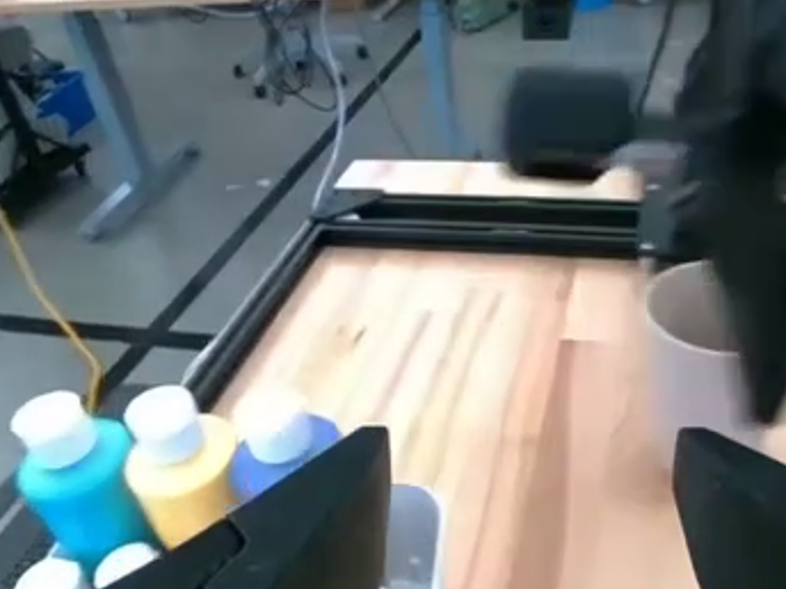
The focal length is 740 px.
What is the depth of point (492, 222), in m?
0.708
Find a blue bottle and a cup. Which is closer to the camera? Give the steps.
Blue bottle: at (69, 471), depth ≈ 31.6 cm
Cup: at (700, 400), depth ≈ 39.6 cm
Compare the depths: 31.6 < 39.6
Closer to the camera: blue bottle
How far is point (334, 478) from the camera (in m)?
0.088
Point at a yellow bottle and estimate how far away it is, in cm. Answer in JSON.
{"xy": [181, 455], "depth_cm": 31.1}
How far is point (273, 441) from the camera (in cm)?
29.8
